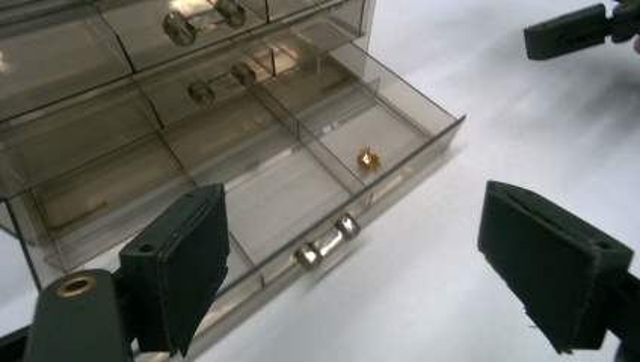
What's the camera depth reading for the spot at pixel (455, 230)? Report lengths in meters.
0.186
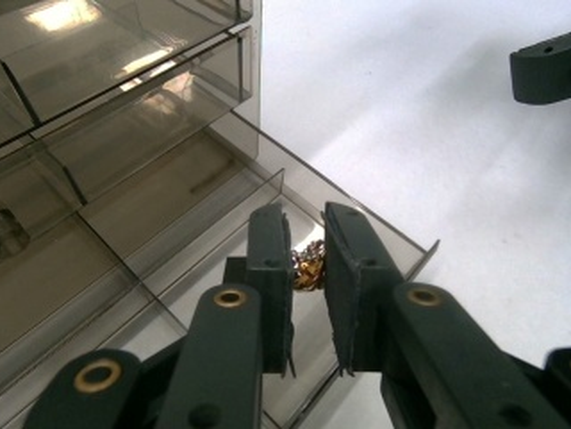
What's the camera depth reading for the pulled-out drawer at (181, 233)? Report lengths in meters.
0.163
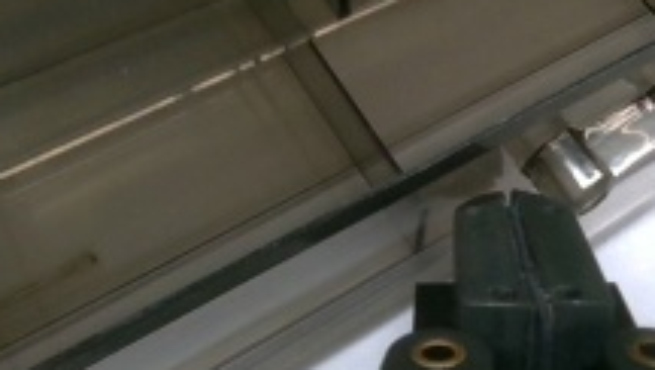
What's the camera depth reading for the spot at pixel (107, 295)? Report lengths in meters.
0.112
